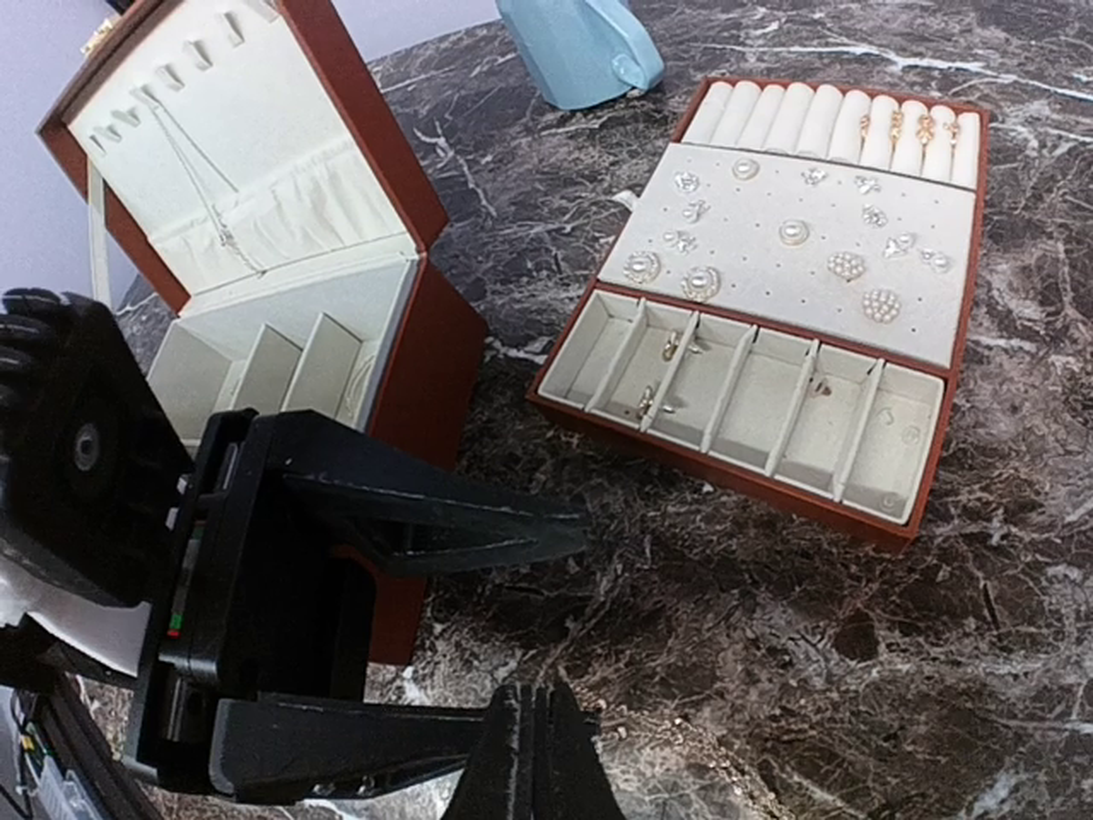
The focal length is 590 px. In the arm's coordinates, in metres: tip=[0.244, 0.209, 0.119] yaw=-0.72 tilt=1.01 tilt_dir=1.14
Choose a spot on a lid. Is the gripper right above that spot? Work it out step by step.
Lid: at (233, 120)
Where the gripper would land: (668, 703)
Error right in the picture ≈ -0.148 m
Error up in the picture ≈ 0.241 m
Picture right, in the arm's axes = (cos(yaw), sin(yaw)) = (cos(-0.72), sin(-0.72)) = (0.752, -0.659)
Picture up, in the arm's axes = (-sin(yaw), cos(yaw)) = (0.659, 0.752)
Move = error right · picture right + error up · picture up = -0.148 · (0.752, -0.659) + 0.241 · (0.659, 0.752) = (0.048, 0.279) m
Goal = tip + move = (0.244, 0.209) + (0.048, 0.279) = (0.292, 0.488) m
Length of the move = √(0.048² + 0.279²) = 0.283 m
Lined up (within 0.02 m)? 0.283 ≥ 0.02, so no
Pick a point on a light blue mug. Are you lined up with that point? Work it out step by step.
Light blue mug: at (586, 50)
Where the gripper would land: (668, 703)
Error right in the picture ≈ 0.006 m (measured in the arm's xy plane; from this camera angle, the point appears left of the landing spot)
Error up in the picture ≈ 0.344 m
Picture right, in the arm's axes = (cos(yaw), sin(yaw)) = (cos(-0.72), sin(-0.72)) = (0.752, -0.659)
Picture up, in the arm's axes = (-sin(yaw), cos(yaw)) = (0.659, 0.752)
Move = error right · picture right + error up · picture up = 0.006 · (0.752, -0.659) + 0.344 · (0.659, 0.752) = (0.231, 0.255) m
Goal = tip + move = (0.244, 0.209) + (0.231, 0.255) = (0.475, 0.464) m
Length of the move = √(0.231² + 0.255²) = 0.344 m
Lined up (within 0.02 m)? 0.344 ≥ 0.02, so no
